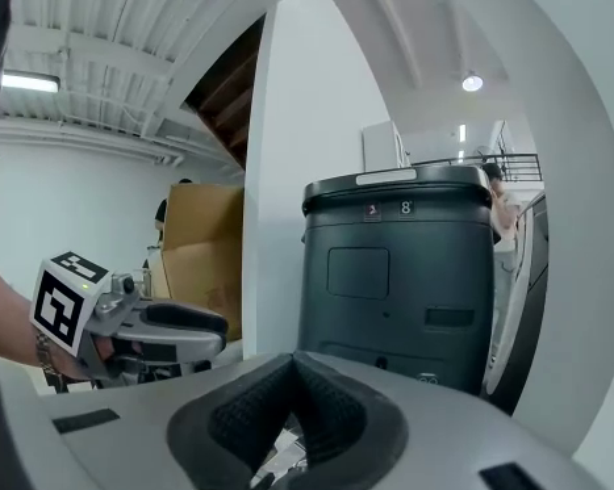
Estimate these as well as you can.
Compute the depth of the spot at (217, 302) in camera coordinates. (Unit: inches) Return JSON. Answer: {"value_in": 30.8}
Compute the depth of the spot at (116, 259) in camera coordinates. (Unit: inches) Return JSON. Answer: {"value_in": 86.4}
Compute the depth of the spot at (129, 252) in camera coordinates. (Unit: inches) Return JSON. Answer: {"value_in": 92.7}
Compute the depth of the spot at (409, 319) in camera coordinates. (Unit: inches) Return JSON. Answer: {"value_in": 16.3}
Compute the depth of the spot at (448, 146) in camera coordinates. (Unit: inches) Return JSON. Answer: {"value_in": 182.9}
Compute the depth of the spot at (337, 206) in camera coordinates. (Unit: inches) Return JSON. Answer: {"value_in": 20.8}
